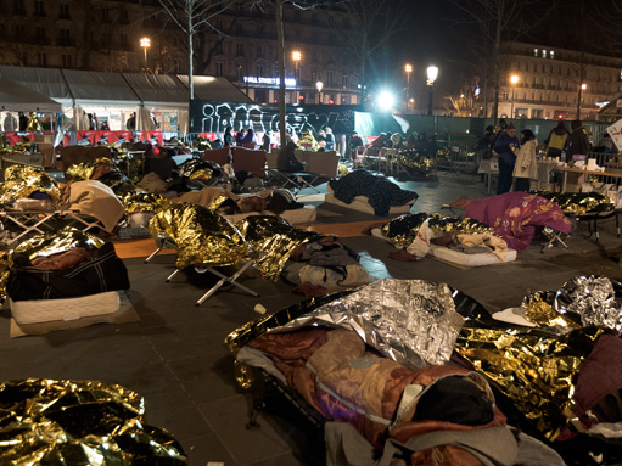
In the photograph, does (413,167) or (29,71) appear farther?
(29,71)

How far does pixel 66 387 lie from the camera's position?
9.16ft

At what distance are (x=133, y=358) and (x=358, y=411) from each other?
8.78 ft

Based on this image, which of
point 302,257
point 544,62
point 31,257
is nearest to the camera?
point 31,257

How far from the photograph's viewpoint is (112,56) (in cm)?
5243

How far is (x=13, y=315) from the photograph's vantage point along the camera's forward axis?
547 cm

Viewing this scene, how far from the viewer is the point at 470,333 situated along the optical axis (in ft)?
12.0

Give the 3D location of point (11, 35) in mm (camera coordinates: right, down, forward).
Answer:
(-24272, -16124, 48493)

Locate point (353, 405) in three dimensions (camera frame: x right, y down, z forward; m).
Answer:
(0.22, 0.87, 2.81)

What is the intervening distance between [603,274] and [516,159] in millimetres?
5413

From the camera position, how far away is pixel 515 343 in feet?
11.3

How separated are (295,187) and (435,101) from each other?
2340 inches

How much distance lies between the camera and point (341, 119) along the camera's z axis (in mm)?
25208

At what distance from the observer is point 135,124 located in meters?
25.0

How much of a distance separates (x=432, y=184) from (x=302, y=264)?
11.2 m

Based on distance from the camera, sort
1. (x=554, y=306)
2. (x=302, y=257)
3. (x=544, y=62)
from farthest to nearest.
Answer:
1. (x=544, y=62)
2. (x=302, y=257)
3. (x=554, y=306)

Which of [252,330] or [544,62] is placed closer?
[252,330]

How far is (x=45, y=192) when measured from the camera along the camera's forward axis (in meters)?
9.10

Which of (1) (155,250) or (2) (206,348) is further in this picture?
(1) (155,250)

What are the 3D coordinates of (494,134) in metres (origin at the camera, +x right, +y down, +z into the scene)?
(5.85, -3.14, 17.27)

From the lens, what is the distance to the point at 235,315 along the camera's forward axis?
5864 millimetres

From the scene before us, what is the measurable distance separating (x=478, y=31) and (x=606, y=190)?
4058 centimetres

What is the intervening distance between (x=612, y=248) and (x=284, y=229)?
18.9ft
